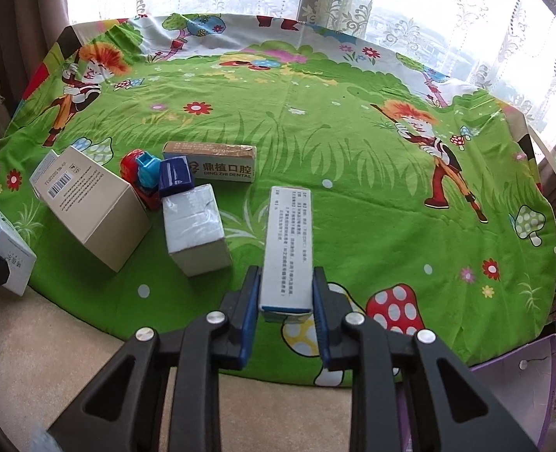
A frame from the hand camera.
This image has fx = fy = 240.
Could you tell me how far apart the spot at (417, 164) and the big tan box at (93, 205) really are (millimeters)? about 327 mm
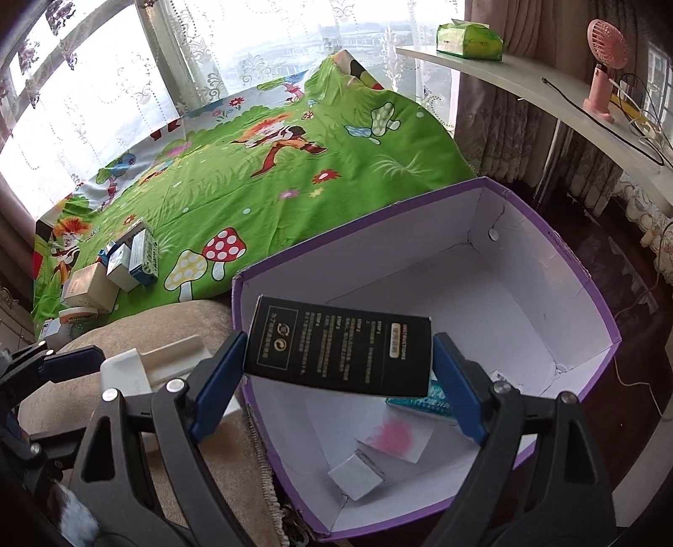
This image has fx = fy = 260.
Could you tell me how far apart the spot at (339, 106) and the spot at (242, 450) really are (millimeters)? about 506 mm
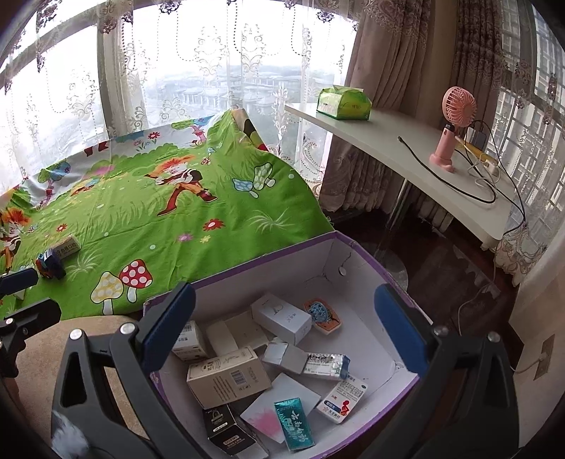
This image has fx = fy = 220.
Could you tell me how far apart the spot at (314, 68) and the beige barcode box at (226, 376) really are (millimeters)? about 923 mm
